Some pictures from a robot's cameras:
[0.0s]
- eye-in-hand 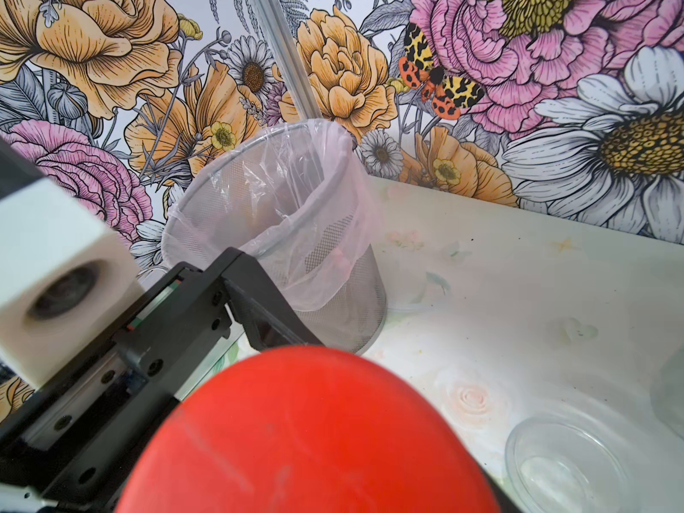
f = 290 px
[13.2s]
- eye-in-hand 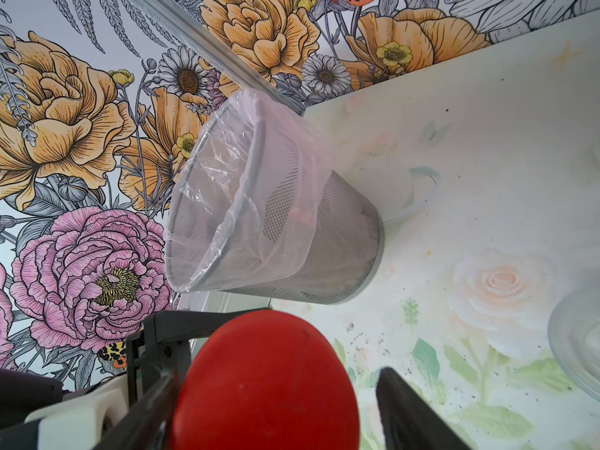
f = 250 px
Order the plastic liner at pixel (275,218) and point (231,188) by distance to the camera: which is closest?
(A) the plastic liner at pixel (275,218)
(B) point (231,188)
A
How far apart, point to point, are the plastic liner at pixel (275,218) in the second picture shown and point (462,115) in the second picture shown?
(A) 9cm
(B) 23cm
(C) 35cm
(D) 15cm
C
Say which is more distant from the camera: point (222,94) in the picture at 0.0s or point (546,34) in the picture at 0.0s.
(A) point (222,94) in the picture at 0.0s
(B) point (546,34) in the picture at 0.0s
A
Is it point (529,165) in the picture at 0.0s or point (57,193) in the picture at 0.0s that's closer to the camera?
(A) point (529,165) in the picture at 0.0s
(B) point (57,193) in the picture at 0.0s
B
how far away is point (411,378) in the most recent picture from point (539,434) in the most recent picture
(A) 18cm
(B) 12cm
B
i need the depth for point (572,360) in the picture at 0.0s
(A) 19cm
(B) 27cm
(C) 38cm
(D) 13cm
C
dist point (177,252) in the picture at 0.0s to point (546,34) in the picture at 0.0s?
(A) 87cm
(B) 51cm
B
